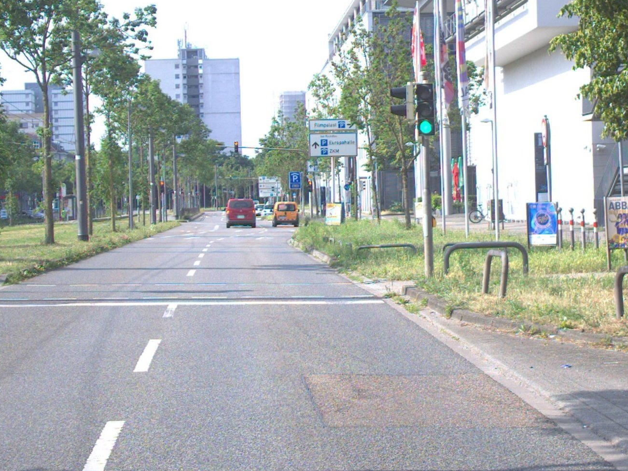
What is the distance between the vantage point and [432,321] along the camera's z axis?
1909 centimetres

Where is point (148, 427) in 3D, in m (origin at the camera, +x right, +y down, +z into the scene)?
(-1.07, 1.24, 10.80)

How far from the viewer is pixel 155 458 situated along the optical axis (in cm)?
949

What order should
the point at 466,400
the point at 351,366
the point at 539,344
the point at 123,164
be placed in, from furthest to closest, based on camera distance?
the point at 123,164, the point at 539,344, the point at 351,366, the point at 466,400

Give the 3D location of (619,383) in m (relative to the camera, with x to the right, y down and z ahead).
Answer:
(2.34, 1.13, 12.69)

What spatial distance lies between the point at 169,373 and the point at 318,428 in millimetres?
3468

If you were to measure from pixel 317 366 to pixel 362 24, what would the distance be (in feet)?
156

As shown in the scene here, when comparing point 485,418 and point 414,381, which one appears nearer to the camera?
point 485,418

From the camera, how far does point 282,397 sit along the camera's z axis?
1232 centimetres

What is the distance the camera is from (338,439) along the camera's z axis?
10269 millimetres

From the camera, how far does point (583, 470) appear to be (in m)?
9.07

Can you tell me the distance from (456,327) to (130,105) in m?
57.1

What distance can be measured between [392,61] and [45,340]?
42.6m

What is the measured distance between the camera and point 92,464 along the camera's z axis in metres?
9.51

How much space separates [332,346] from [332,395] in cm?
390

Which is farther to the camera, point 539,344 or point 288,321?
point 288,321

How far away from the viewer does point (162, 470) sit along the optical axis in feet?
30.0

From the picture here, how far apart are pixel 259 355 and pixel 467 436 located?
5.29m

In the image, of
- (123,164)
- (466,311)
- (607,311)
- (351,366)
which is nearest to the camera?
(351,366)

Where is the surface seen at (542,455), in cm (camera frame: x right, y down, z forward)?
(134, 128, 971)

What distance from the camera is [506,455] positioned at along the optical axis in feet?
31.9

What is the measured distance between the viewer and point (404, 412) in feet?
37.7
